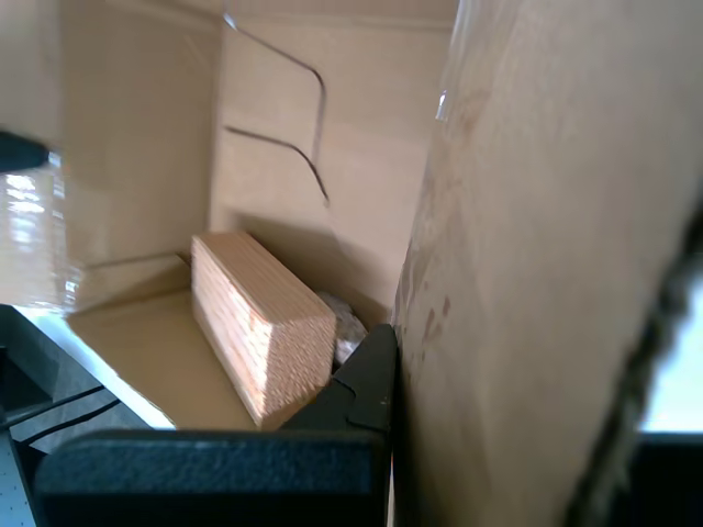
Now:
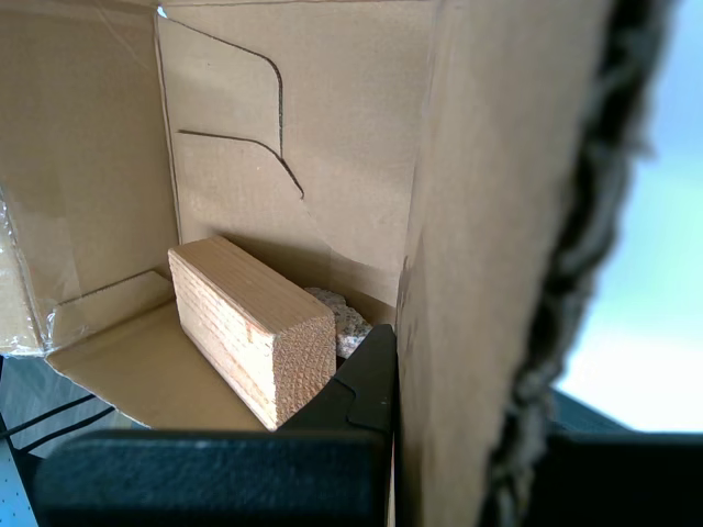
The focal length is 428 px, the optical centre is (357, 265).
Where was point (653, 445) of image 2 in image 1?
on the gripper
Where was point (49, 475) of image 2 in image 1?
on the gripper
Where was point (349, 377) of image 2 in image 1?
on the gripper
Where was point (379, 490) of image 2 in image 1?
on the gripper
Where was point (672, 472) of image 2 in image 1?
on the gripper
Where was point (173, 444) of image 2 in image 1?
on the gripper
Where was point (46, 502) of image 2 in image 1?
on the gripper
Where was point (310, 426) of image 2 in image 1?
on the gripper
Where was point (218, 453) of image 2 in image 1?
on the gripper
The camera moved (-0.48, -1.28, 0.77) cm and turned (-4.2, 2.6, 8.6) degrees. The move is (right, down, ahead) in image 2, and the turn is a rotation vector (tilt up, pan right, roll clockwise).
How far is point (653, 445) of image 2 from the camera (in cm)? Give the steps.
In image 1: it moves with the camera, so can't triangulate
Depth by eye ≈ 3.4 cm
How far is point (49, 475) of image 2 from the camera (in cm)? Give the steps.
In image 1: it moves with the camera, so can't triangulate
Depth by eye ≈ 3.4 cm
